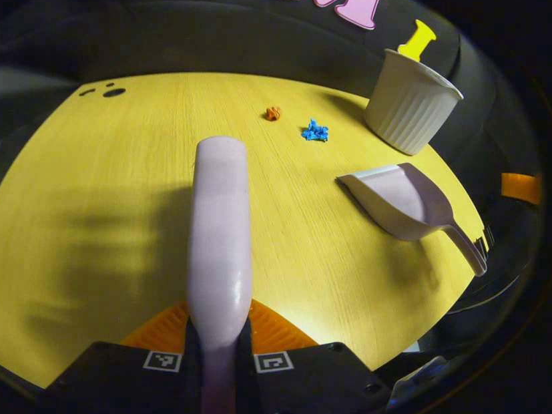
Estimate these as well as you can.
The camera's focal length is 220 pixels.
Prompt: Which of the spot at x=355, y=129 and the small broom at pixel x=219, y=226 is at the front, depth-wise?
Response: small broom at pixel x=219, y=226

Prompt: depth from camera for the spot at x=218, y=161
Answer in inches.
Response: 5.0

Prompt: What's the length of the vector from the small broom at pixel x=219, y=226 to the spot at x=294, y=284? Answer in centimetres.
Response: 12.2

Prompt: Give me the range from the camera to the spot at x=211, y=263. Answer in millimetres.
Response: 103

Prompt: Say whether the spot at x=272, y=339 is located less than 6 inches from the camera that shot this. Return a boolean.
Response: true

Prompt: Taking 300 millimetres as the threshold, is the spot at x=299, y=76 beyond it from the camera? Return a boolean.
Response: true

